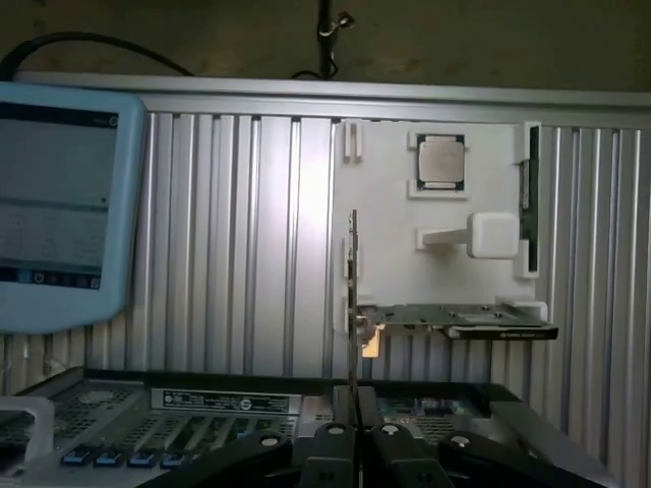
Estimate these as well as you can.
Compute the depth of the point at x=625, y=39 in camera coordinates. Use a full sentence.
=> The distance from the camera to the point at x=625, y=39 comes out to 1.27 m.
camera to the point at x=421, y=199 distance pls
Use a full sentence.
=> The point at x=421, y=199 has a depth from the camera of 0.39 m.
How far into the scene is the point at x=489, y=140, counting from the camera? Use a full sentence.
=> The point at x=489, y=140 has a depth from the camera of 0.39 m.
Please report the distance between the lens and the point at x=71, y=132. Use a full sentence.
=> Seen from the camera, the point at x=71, y=132 lies at a depth of 0.36 m.
